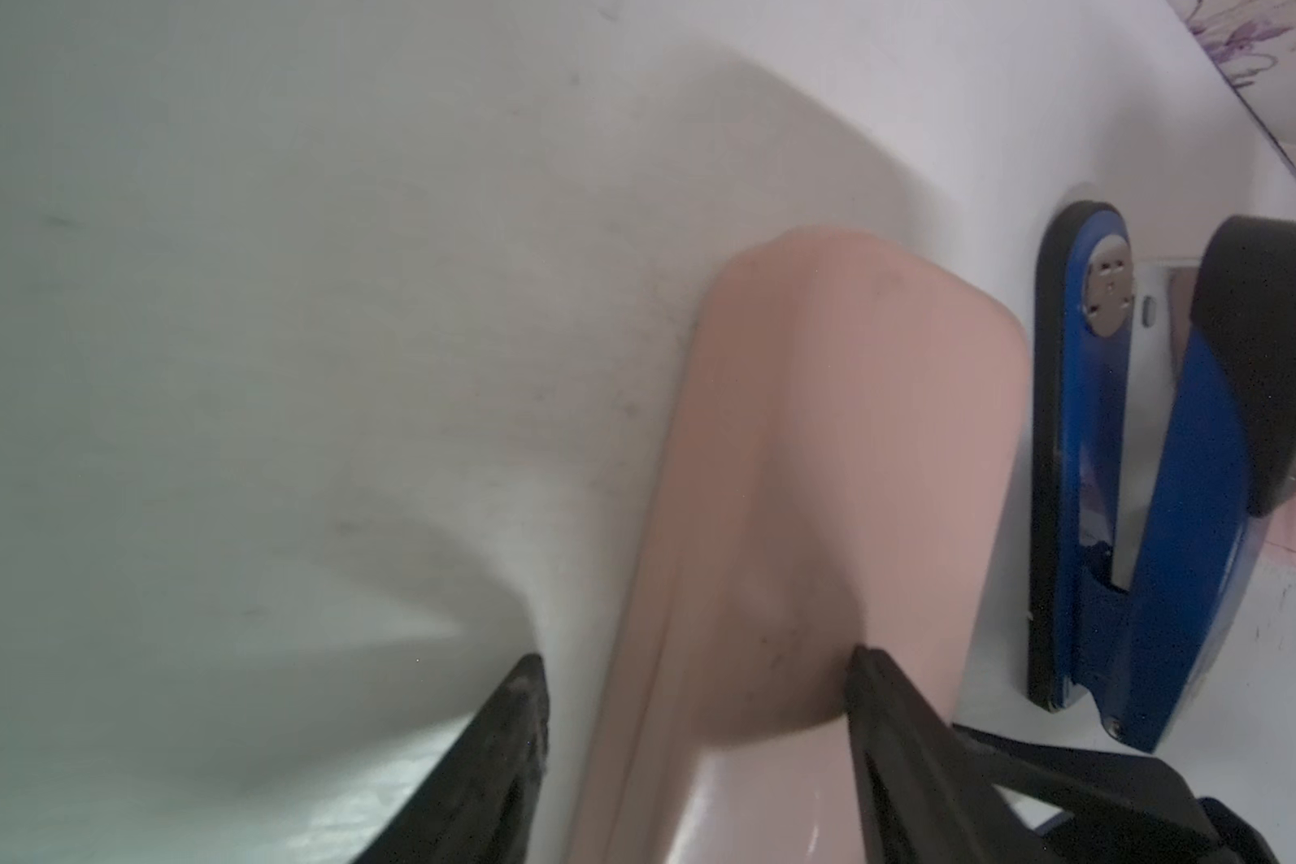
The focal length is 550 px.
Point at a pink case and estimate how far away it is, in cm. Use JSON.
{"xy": [853, 405], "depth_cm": 9.0}
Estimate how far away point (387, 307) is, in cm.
8.1
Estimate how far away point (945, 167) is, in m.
0.137
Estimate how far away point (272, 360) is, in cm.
7.6
